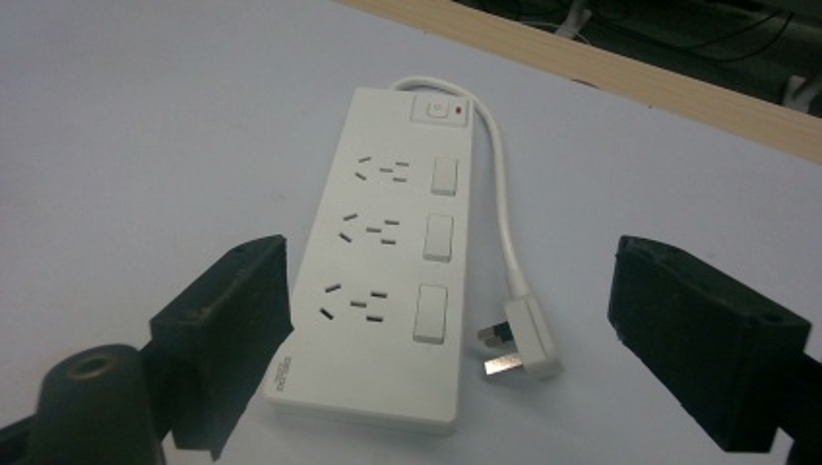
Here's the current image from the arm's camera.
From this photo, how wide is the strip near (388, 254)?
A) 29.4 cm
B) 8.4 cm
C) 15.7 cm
B
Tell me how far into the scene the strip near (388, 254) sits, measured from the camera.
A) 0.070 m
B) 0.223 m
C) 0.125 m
B
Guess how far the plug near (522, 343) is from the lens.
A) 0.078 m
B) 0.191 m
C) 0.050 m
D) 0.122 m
B
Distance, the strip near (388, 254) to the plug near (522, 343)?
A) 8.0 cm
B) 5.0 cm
A
